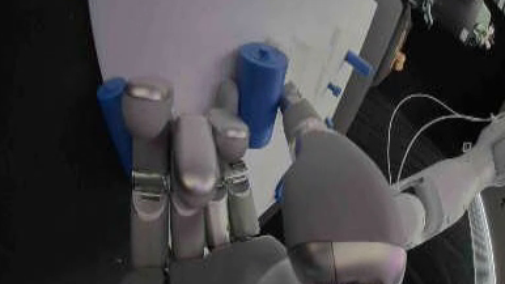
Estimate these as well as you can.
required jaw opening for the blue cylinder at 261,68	28 mm
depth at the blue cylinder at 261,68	104 mm
